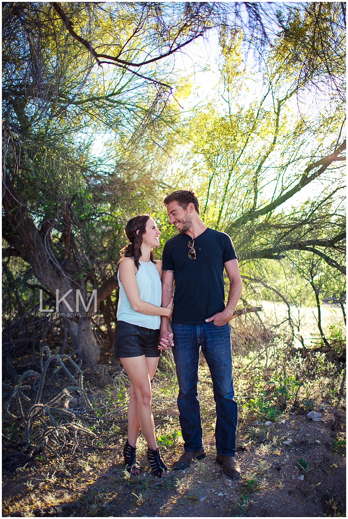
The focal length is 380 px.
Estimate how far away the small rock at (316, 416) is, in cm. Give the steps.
Endpoints: (306, 416), (323, 419)
Physical size ≈ 15.9 cm
Apparent size = √((323 − 306)² + (419 − 416)²) = 17 px
Depth = focal length × physical size / apparent size = 380 × 15.9 / 17 = 355.4 cm
